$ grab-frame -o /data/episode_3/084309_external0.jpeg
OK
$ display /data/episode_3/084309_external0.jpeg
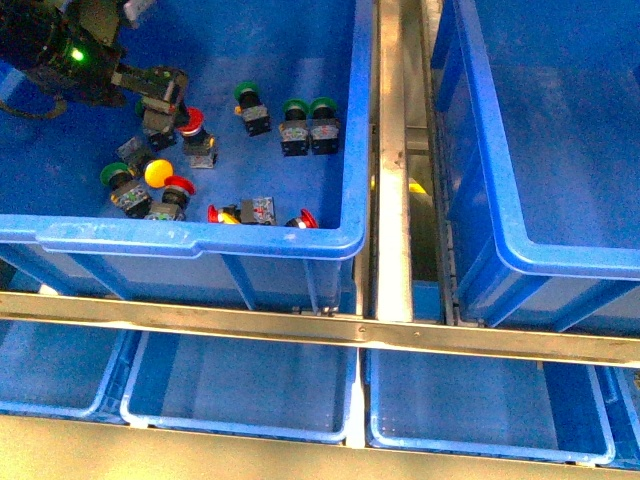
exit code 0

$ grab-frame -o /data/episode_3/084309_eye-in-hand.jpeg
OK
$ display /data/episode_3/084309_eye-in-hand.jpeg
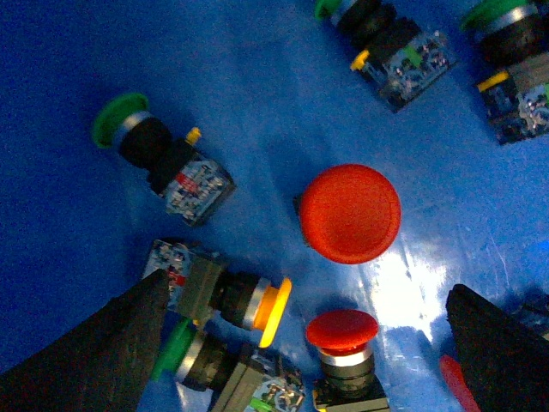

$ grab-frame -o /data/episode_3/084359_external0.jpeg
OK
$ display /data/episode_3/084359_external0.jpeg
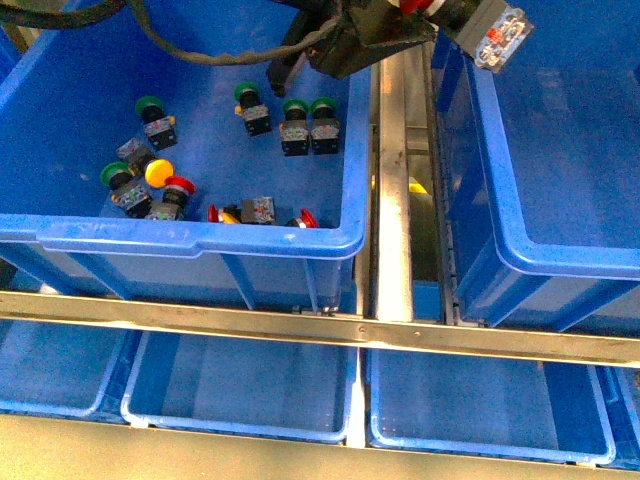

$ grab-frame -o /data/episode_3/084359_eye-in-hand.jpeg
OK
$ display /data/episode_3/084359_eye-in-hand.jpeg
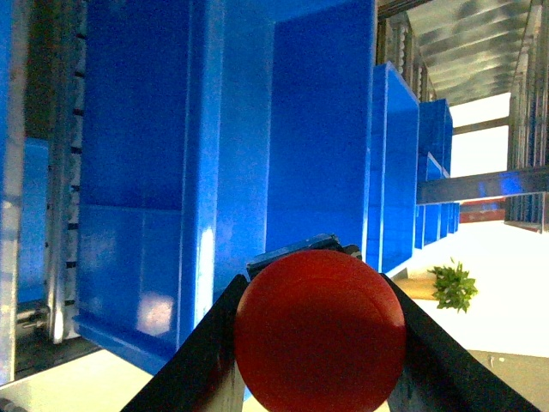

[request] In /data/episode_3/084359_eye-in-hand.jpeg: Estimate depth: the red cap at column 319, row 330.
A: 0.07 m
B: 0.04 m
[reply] A
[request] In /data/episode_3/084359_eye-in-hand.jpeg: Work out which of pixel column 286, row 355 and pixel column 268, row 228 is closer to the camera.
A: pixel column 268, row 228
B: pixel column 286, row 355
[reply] B
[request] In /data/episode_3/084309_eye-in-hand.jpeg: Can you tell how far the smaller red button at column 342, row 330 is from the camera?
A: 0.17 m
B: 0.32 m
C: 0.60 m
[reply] A
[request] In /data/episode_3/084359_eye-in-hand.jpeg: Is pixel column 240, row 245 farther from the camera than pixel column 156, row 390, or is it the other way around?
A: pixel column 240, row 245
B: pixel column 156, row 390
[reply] A
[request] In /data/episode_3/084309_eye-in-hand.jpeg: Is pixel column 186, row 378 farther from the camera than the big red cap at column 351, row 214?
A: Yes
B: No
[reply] A
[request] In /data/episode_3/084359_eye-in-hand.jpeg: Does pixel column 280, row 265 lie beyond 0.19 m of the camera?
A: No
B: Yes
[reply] A
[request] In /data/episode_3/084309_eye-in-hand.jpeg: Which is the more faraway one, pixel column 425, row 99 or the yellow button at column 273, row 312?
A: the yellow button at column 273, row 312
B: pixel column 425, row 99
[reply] B
